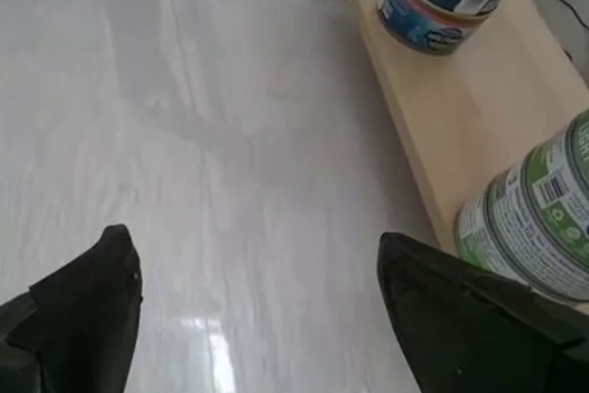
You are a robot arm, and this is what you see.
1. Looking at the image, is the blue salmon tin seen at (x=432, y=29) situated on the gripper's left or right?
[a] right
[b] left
[a] right
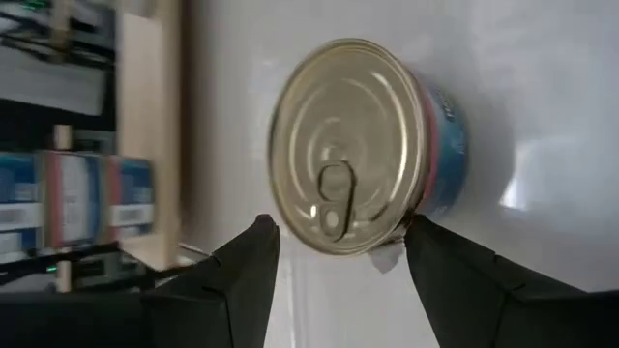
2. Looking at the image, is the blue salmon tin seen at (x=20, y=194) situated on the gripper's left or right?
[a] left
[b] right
[a] left
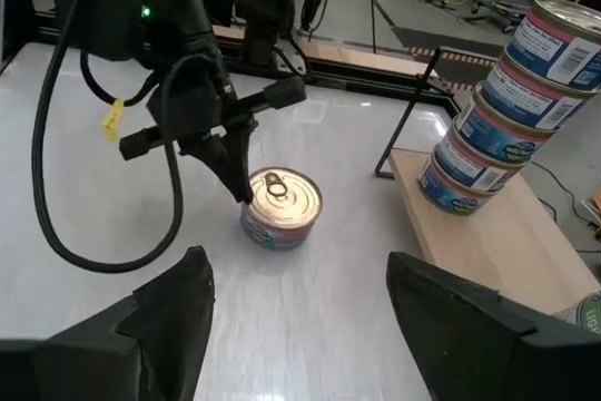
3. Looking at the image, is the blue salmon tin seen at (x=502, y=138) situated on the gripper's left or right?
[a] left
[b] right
[b] right
